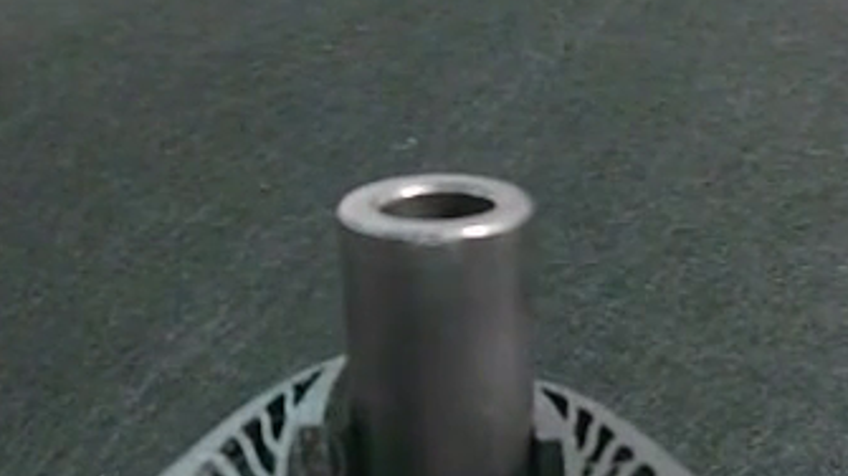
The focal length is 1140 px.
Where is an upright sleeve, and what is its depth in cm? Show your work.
Position in the image: (431, 325)
Edge pixels: (345, 368), (532, 368)
Apparent size = 532 − 345 = 187 px
Physical size ≈ 2.0 cm
Distance = focal length × physical size / apparent size = 1140 × 2.0 / 187 = 12.2 cm
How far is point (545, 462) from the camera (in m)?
0.123
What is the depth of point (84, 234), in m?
0.318
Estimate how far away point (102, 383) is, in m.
0.276
